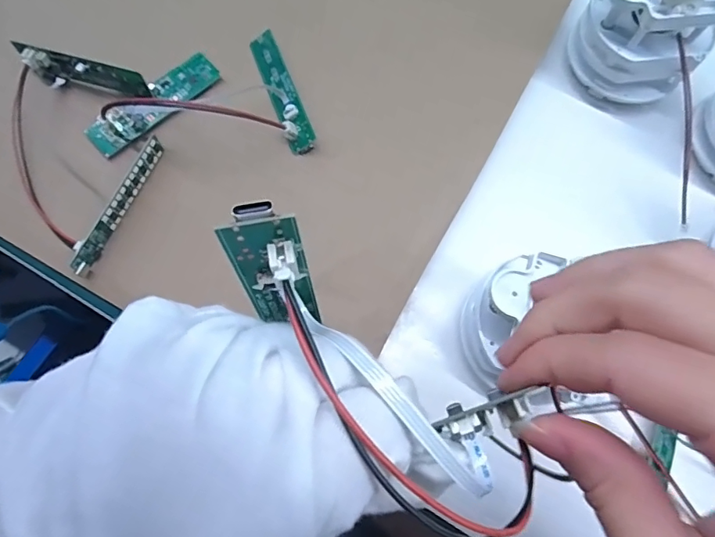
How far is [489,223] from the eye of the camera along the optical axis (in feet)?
0.879

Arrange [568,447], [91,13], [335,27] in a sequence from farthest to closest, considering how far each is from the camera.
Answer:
1. [91,13]
2. [335,27]
3. [568,447]

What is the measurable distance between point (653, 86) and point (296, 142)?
0.215 meters

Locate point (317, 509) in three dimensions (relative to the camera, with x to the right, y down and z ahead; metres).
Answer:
(-0.007, 0.045, 0.090)

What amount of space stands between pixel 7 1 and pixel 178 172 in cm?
56.0

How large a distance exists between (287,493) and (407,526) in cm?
30.4

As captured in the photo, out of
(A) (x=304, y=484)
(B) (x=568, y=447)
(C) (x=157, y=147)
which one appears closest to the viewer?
(A) (x=304, y=484)

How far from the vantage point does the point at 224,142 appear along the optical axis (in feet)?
0.947

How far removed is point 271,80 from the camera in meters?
0.292

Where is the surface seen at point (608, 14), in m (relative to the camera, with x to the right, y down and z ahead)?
(0.139, -0.141, 0.268)

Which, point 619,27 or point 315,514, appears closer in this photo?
point 315,514

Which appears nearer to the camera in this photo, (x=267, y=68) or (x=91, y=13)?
(x=267, y=68)

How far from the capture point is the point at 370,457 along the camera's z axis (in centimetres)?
9.5

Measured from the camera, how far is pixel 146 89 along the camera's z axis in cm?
27.6

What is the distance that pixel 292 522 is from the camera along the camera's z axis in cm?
8.8

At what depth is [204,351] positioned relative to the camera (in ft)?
0.338

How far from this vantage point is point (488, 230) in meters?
0.267

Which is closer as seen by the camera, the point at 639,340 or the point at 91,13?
the point at 639,340

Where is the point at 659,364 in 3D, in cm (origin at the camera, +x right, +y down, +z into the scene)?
(6.4, 2.0, 10.2)

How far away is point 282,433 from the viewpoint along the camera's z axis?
93 millimetres

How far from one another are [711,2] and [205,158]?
0.284 metres

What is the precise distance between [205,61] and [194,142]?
0.052 m

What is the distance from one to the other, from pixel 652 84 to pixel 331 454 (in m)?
0.302
